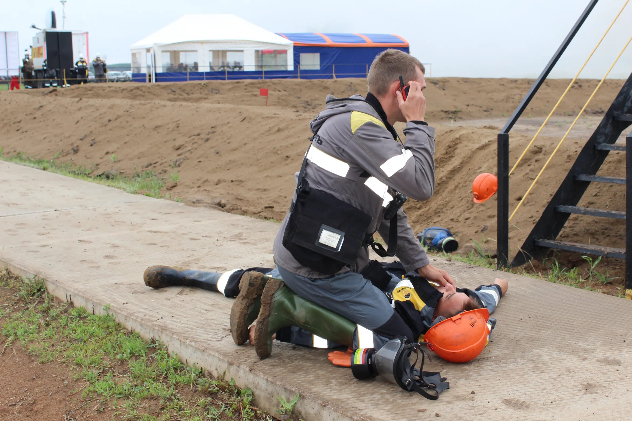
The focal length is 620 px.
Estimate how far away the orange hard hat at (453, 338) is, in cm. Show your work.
Edge pixels: (425, 333), (489, 333)
Actual size ≈ 29.4 cm
Size in pixels = 489 − 425 = 64 px
Distance from the camera = focal length × actual size / size in pixels = 620 × 29.4 / 64 = 284.8 cm
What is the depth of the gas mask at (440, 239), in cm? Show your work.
Edge pixels: (417, 235), (458, 243)
Actual size ≈ 38.2 cm
Size in pixels = √((458 − 417)² + (243 − 235)²) = 42 px
Distance from the camera = focal length × actual size / size in pixels = 620 × 38.2 / 42 = 563.9 cm
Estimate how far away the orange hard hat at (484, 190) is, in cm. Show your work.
Edge pixels: (483, 173), (483, 202)
Actual size ≈ 22.9 cm
Size in pixels = 202 − 173 = 29 px
Distance from the camera = focal length × actual size / size in pixels = 620 × 22.9 / 29 = 489.6 cm
